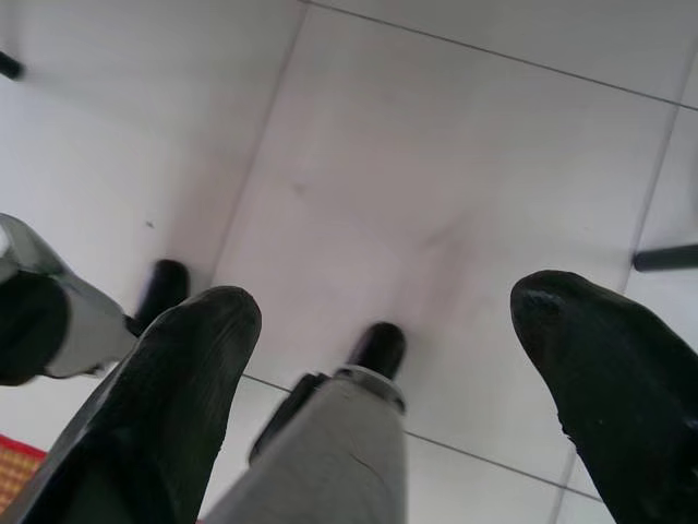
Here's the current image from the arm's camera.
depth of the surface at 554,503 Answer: 602 millimeters
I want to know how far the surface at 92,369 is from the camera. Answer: 417 millimeters
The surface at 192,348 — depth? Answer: 70 millimeters
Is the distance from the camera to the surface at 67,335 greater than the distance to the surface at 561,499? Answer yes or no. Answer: no
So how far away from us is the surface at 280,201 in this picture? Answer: 677 millimeters
